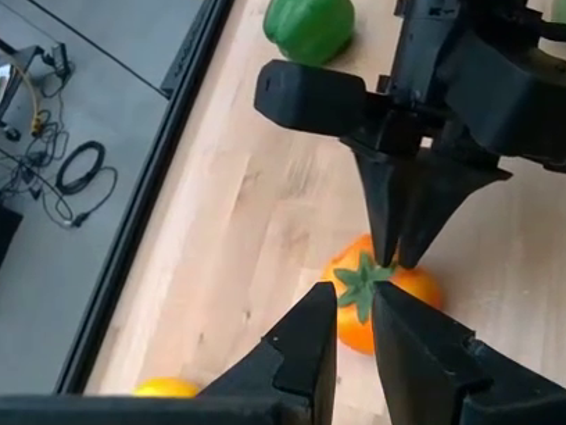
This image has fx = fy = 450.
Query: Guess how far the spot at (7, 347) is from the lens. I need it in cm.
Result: Maybe 193.5cm.
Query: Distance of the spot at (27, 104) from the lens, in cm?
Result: Depth: 273.8cm.
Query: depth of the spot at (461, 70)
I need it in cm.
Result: Around 19.9cm.
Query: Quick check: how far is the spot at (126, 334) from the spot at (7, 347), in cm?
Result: Around 184.7cm.
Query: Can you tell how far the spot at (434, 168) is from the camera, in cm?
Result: It's roughly 23.8cm from the lens.
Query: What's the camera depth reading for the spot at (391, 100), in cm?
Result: It's roughly 22.8cm from the lens.
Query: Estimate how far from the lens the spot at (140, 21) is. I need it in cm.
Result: Around 256.6cm.
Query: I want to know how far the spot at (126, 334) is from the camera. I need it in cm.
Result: It's 45.4cm away.
